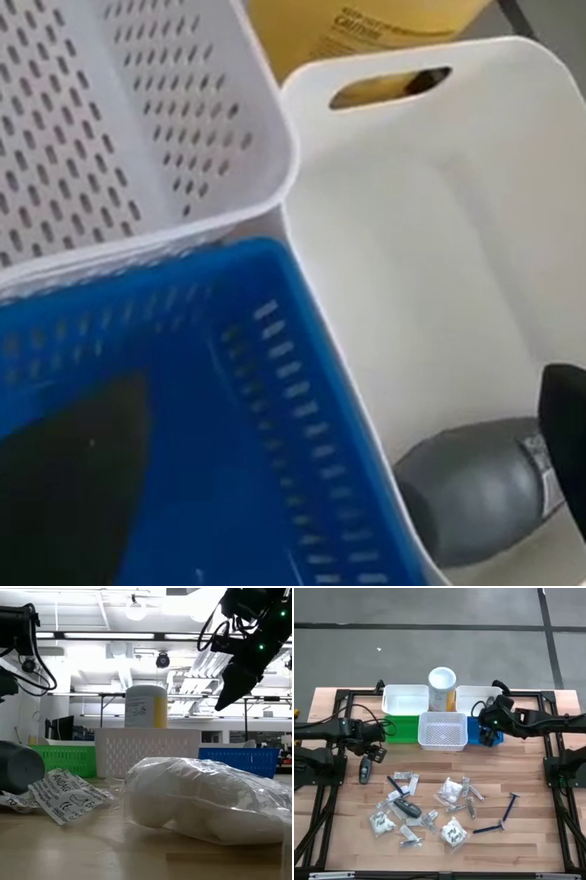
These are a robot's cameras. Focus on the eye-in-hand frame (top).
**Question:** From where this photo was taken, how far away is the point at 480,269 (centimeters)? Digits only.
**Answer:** 31.7

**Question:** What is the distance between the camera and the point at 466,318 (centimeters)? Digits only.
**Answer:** 30.7

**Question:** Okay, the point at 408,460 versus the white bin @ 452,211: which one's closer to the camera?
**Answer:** point at 408,460

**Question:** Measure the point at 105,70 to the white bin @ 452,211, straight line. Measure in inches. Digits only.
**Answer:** 6.5

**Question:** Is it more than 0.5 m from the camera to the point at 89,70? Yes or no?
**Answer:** no

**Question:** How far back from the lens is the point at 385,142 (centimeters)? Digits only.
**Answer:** 29.8

